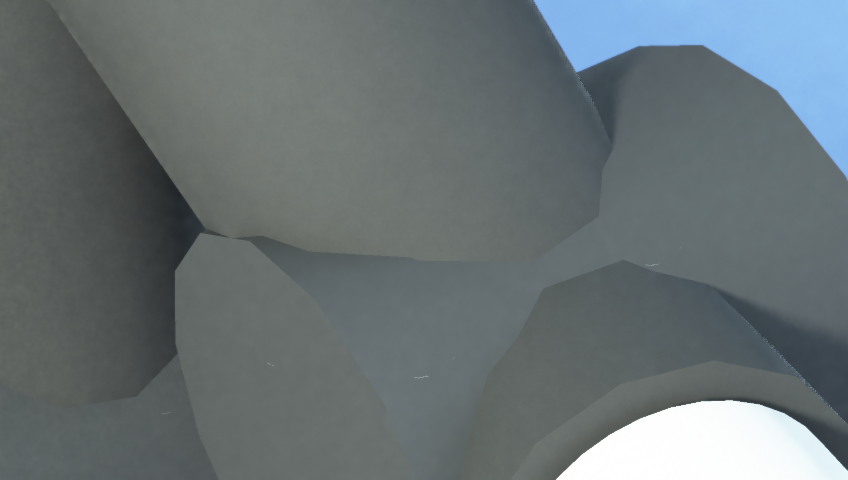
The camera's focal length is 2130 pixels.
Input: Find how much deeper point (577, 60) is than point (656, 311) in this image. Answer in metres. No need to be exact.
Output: 2.30 m
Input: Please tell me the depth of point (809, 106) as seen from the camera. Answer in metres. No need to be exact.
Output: 2.58 m
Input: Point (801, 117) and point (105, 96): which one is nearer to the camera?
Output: Point (105, 96)
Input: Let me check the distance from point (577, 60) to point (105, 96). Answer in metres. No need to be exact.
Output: 2.28 m
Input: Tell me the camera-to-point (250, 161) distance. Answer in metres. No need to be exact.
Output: 0.38 m
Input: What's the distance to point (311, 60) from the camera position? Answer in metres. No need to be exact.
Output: 0.37 m
